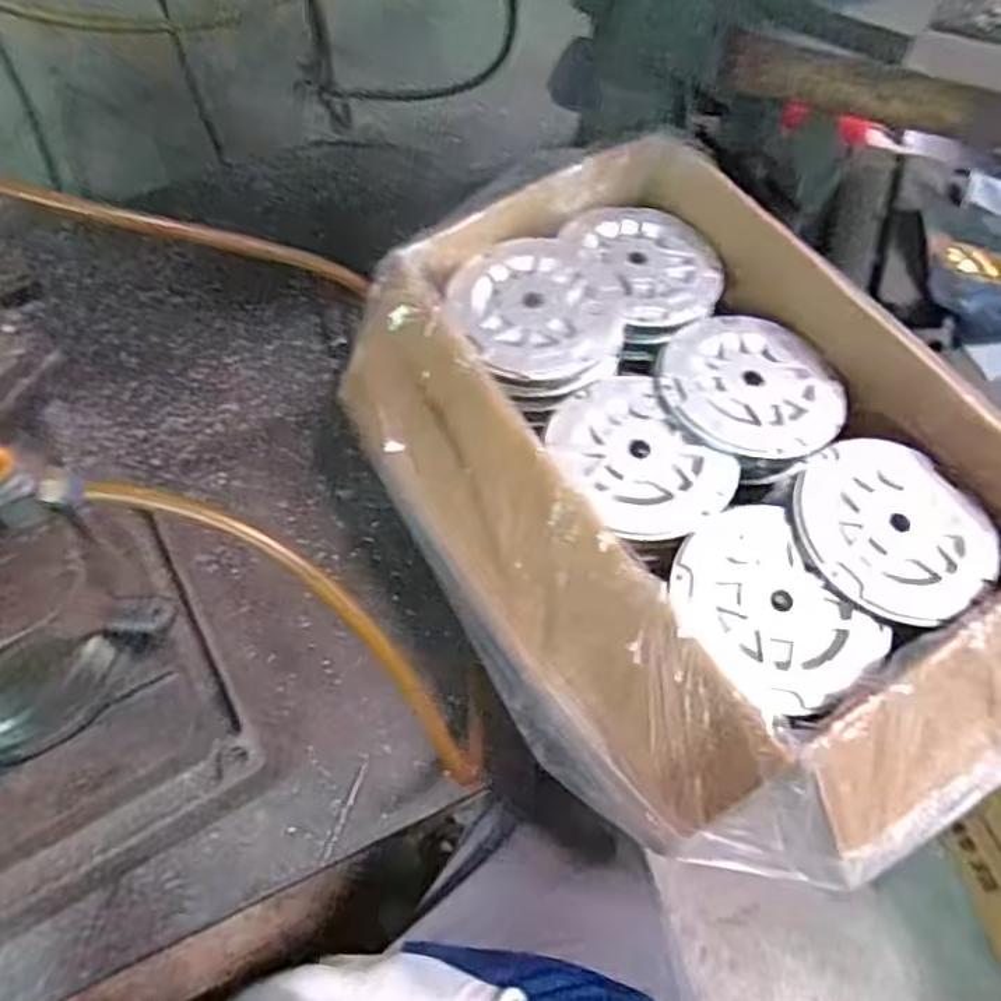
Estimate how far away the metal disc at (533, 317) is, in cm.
60.5
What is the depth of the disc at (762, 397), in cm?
59.5
